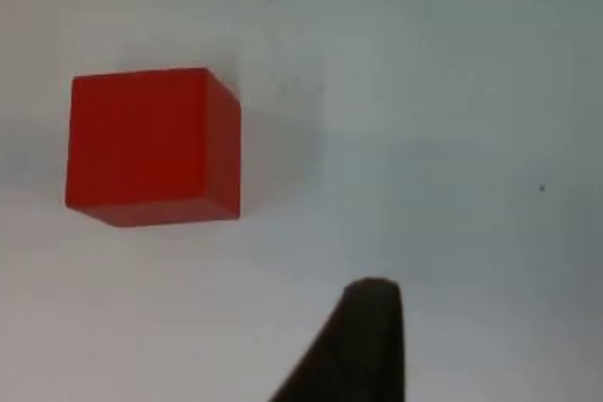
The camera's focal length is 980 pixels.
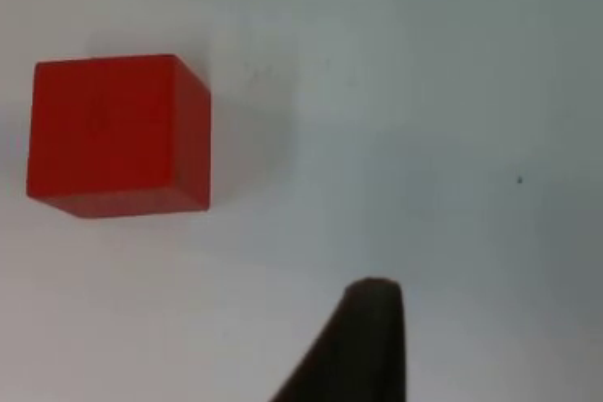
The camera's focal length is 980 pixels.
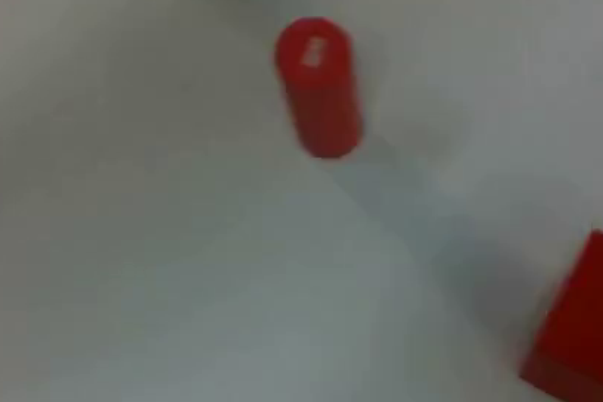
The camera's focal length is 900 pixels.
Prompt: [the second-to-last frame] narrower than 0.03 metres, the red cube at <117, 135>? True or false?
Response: False.

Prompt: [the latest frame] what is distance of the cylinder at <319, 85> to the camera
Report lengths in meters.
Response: Around 0.327 metres.

